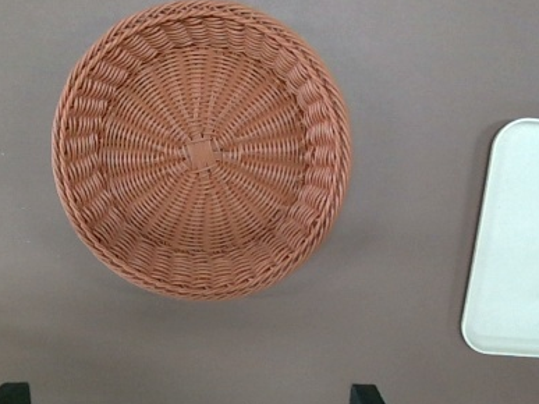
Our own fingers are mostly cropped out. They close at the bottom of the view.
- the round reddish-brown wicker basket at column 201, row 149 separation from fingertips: 42.6cm
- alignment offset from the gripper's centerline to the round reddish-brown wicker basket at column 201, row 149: left 2.1cm / up 5.6cm
